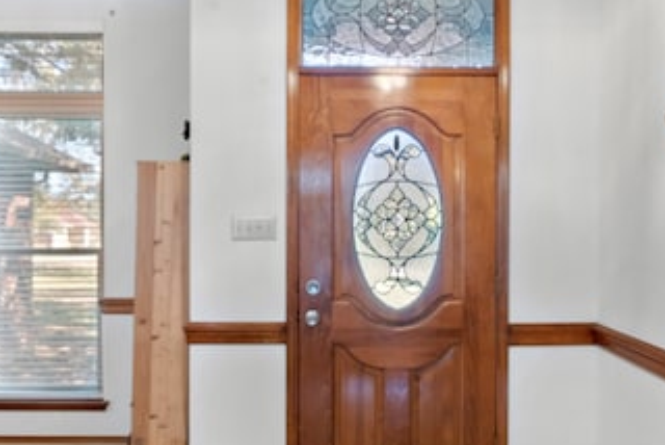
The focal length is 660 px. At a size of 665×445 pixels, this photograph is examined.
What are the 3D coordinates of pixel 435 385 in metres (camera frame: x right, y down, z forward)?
(0.48, 0.76, 3.01)

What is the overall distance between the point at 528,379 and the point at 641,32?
157 centimetres

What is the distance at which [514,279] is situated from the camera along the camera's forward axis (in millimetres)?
2975

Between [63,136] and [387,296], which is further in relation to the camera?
[63,136]

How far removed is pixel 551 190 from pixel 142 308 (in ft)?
6.72

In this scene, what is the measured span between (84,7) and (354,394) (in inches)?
116

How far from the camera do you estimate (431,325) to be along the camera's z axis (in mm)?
3004

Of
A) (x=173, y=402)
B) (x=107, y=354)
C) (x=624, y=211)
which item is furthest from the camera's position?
(x=107, y=354)

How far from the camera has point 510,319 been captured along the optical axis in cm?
297

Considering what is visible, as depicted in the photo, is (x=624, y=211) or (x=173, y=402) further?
(x=173, y=402)

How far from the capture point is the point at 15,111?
4.27 metres

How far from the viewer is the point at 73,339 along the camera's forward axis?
168 inches

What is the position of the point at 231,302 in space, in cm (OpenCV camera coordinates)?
(-45, 37, 307)

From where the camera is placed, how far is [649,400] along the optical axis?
7.65 ft

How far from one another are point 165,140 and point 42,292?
1.23 meters

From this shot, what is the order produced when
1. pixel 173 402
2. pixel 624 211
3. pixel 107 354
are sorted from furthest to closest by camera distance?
pixel 107 354 → pixel 173 402 → pixel 624 211

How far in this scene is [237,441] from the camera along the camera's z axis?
304 cm

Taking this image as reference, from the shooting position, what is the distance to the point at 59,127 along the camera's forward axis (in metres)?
4.29

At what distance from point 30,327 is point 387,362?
2.49 metres

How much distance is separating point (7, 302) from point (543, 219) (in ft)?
10.9

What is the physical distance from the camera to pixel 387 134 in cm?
304

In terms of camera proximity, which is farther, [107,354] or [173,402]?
[107,354]

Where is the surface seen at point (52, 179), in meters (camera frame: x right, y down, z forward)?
(-1.73, -0.26, 4.29)
